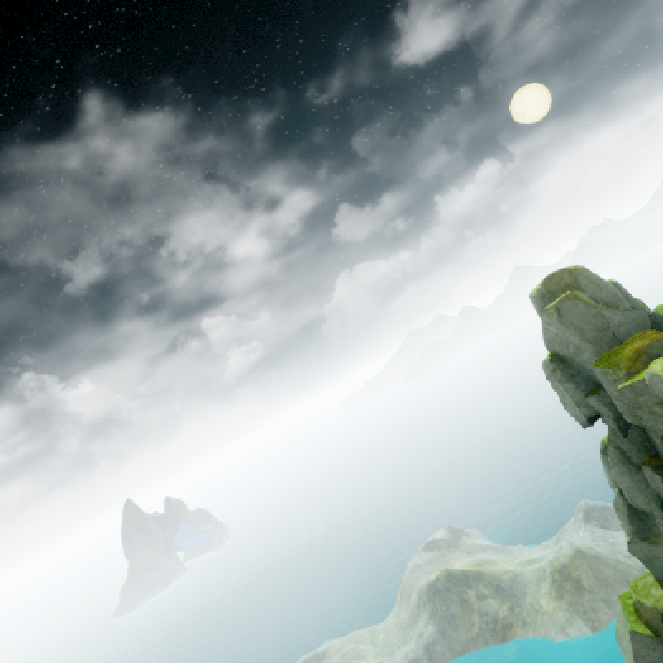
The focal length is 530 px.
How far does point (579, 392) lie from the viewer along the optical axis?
22579mm

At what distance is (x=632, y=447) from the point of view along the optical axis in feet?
72.6

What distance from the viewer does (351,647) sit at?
2649 inches

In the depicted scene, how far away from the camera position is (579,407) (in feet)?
74.3

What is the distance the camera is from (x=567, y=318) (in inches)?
864

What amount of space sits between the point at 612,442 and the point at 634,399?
5442mm

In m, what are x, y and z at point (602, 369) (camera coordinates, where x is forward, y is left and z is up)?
(20.08, -9.50, -1.48)

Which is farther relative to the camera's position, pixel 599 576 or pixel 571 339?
pixel 599 576

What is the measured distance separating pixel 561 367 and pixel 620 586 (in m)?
42.6

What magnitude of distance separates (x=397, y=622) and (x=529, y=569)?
19464 millimetres

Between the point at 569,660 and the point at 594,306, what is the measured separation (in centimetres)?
4374

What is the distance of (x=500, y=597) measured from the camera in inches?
2332

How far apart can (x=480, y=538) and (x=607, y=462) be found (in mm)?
62826

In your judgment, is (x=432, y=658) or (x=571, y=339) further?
(x=432, y=658)

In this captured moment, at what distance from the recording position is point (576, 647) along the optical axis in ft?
166

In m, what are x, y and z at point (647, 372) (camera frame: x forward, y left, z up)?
(16.70, -9.14, -1.33)

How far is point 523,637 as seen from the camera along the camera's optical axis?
5500 cm

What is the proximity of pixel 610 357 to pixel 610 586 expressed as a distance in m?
44.5

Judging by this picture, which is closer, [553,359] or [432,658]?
[553,359]

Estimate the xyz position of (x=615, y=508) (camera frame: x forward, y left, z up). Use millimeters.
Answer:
(24117, -12169, -7838)

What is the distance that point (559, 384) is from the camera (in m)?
23.2
